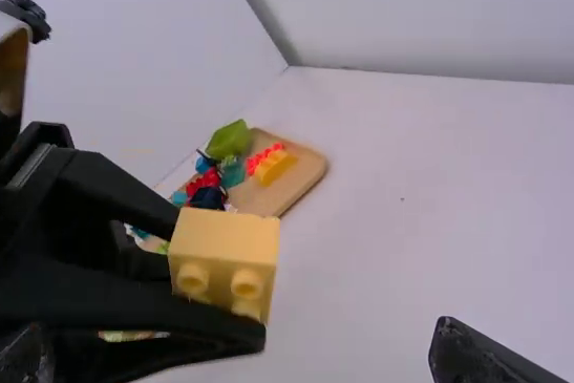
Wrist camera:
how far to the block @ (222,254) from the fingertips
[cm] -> Approximately 3.0 cm.
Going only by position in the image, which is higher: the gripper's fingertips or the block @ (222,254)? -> The block @ (222,254).
